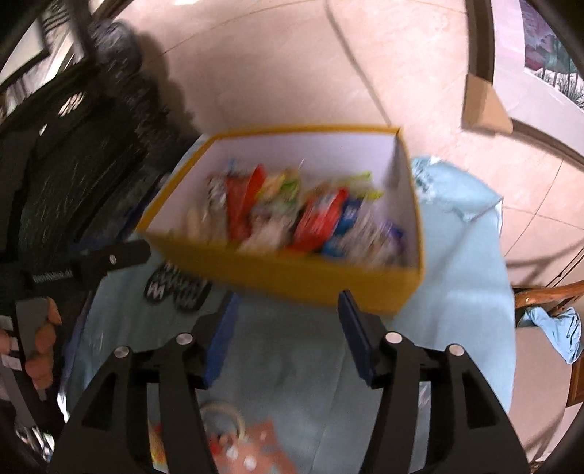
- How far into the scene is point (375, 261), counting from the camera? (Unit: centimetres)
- 19.7 centimeters.
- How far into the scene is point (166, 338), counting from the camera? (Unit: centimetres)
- 27.7 centimeters.
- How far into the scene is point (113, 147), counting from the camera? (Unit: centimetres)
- 36.9 centimeters.
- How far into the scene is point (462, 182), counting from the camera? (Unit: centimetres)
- 29.1 centimeters.
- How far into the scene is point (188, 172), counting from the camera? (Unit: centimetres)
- 34.2 centimeters.
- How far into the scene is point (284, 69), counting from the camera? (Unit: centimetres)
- 30.9 centimeters.
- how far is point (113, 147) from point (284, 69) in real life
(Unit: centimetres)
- 41.0 centimeters.
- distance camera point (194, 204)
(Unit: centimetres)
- 36.6 centimeters.
